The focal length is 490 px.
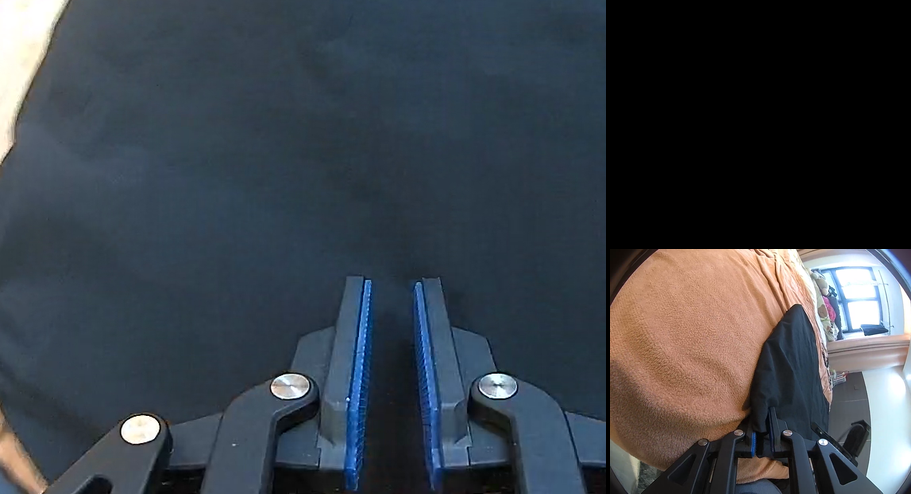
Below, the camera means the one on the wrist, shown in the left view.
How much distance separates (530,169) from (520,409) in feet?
0.252

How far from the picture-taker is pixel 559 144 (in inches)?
4.89

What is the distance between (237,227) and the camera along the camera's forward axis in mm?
159

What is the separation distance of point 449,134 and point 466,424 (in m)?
0.086

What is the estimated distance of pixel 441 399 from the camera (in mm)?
80

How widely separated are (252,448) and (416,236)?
0.270ft

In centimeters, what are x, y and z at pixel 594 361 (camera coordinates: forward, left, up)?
(11.4, -7.4, -3.2)

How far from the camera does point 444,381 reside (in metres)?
0.084

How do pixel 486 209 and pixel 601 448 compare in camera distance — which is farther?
pixel 486 209

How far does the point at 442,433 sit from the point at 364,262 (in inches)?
2.77

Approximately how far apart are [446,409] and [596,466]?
0.026 m

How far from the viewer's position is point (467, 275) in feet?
0.426

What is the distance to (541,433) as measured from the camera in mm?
66

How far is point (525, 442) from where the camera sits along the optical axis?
2.56 inches

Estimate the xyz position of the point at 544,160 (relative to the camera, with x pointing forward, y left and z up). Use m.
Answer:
(0.125, -0.065, 0.023)

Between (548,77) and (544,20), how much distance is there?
0.022m

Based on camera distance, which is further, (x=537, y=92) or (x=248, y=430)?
(x=537, y=92)

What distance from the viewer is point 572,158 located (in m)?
0.122

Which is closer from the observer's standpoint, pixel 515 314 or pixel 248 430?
pixel 248 430

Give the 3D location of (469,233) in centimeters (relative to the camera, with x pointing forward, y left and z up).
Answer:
(13.1, -4.5, 0.3)

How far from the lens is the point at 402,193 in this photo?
5.43 inches
